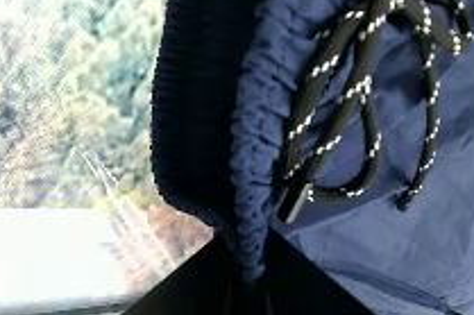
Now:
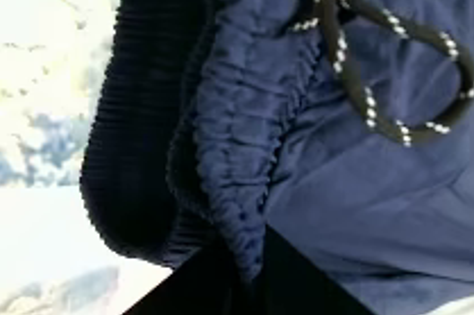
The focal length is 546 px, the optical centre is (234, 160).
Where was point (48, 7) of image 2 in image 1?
out of view
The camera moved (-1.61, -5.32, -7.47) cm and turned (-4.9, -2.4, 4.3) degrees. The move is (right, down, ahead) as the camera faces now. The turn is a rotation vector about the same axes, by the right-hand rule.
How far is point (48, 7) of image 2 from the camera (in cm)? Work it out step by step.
In image 1: out of view, so can't triangulate
Depth ≈ 14.3 cm
